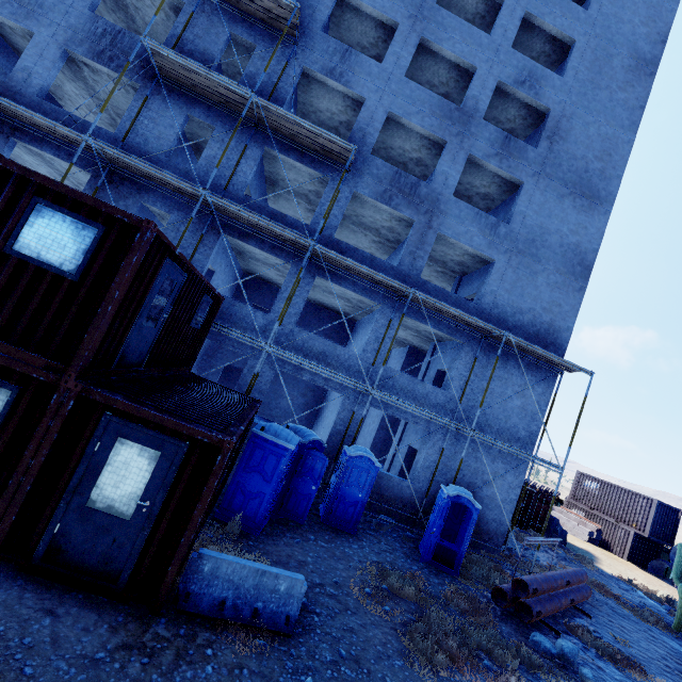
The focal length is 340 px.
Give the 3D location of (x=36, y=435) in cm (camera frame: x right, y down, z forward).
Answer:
(-427, 132, 479)

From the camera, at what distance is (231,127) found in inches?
536

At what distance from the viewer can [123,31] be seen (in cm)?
1321

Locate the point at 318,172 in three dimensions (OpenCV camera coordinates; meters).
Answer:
(-0.94, -6.96, 14.05)

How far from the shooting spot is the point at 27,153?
1528 cm

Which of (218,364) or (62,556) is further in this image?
(218,364)

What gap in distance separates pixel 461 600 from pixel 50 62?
73.4 ft

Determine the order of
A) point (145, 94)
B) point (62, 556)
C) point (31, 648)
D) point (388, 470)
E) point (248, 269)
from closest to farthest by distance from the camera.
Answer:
point (31, 648)
point (62, 556)
point (145, 94)
point (388, 470)
point (248, 269)

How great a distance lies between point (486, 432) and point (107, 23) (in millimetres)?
22133

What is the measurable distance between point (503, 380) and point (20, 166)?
15816 mm

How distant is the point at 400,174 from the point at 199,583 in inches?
595

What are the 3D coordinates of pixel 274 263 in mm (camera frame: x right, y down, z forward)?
(-3201, -3714, 16391)

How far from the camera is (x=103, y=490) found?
4949 millimetres

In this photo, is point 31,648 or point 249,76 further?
point 249,76

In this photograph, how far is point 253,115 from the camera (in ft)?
43.2

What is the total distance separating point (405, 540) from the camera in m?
11.7

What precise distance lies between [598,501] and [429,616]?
27.2 metres

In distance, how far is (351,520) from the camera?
10539mm

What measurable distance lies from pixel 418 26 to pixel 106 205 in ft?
56.3

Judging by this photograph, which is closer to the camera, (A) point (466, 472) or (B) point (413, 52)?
(A) point (466, 472)

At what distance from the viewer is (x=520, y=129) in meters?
18.2

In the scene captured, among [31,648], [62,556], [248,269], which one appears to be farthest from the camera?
[248,269]

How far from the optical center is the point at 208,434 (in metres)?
5.20
